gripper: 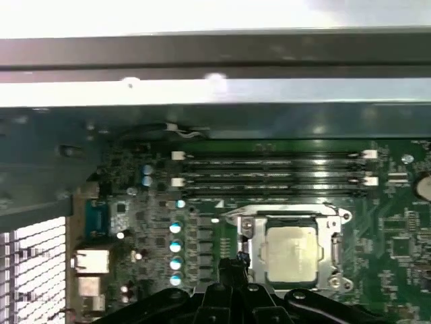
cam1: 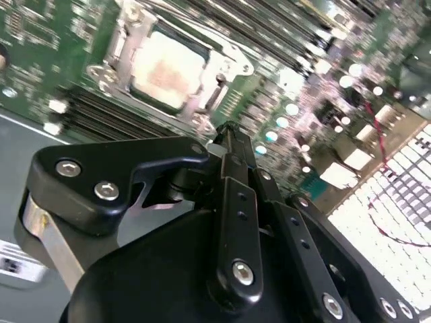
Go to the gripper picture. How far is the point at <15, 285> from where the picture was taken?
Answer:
13.8 centimeters.
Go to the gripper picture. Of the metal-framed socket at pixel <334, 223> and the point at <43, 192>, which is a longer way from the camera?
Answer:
The metal-framed socket at pixel <334, 223>.
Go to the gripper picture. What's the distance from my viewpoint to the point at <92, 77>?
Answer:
7.3 centimeters.
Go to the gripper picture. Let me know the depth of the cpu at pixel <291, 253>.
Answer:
21.0 centimeters.
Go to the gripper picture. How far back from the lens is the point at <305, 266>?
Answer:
21.0 centimeters.
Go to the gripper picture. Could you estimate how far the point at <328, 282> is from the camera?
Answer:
21.1 centimeters.
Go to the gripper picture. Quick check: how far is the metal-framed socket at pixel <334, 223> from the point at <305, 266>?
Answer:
4.1 centimeters.
